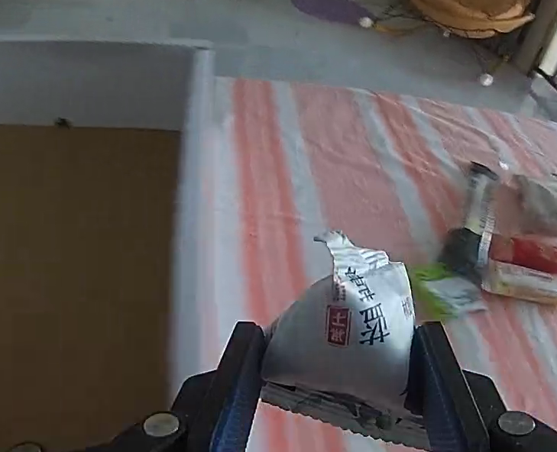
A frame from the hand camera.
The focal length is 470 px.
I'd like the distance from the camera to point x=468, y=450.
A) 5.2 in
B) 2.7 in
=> B) 2.7 in
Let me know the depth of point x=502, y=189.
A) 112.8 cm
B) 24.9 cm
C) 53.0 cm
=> C) 53.0 cm
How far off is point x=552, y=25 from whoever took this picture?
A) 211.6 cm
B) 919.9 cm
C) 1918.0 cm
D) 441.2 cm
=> A) 211.6 cm
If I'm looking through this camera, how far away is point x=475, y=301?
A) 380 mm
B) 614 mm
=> A) 380 mm
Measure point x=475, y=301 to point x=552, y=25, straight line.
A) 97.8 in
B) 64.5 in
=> A) 97.8 in
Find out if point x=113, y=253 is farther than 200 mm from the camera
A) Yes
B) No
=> A) Yes
